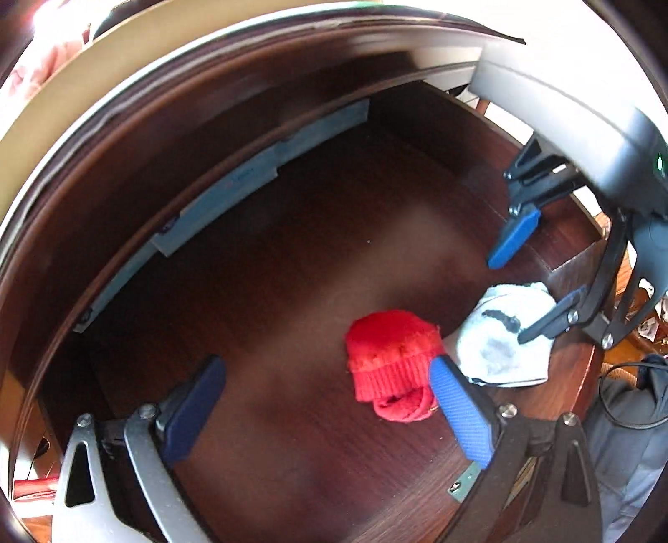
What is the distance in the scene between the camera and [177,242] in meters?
0.199

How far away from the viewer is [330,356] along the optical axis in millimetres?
172

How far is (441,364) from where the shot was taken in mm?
100

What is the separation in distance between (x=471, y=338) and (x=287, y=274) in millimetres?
139

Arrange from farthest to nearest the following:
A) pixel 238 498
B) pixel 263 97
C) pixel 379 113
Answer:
pixel 379 113, pixel 238 498, pixel 263 97

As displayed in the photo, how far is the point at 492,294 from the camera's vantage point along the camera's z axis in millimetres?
138

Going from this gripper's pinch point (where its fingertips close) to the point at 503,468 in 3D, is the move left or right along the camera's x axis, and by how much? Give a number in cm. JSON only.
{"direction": "right", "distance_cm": 4.6}

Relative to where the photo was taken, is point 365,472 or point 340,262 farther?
point 340,262

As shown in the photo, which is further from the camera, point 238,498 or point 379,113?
point 379,113

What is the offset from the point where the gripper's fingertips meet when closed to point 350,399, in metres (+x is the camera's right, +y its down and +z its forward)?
(0.016, 0.043, 0.031)

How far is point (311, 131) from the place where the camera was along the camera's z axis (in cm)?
22.1

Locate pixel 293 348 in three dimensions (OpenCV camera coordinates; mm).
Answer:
(-23, 44, 174)

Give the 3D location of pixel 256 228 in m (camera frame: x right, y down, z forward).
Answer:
(-0.059, -0.048, 0.206)

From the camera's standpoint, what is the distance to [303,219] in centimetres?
20.9

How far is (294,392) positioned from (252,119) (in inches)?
6.45

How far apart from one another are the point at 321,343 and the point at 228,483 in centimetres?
12.9

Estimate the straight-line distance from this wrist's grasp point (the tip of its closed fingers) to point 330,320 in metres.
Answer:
0.051

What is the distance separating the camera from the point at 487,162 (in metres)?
0.191

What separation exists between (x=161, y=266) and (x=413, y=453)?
0.254m

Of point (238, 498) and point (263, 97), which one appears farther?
point (238, 498)

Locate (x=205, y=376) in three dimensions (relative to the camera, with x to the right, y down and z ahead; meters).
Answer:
(-0.049, 0.037, 0.091)

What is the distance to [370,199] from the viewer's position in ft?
0.711

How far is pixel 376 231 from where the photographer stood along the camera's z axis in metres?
0.206

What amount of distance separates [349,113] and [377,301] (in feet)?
0.675

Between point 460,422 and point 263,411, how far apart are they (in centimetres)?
12.9

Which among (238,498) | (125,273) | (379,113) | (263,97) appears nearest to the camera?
(263,97)

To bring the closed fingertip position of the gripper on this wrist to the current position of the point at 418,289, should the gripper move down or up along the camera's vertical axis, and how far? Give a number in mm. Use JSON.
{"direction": "up", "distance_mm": 32}
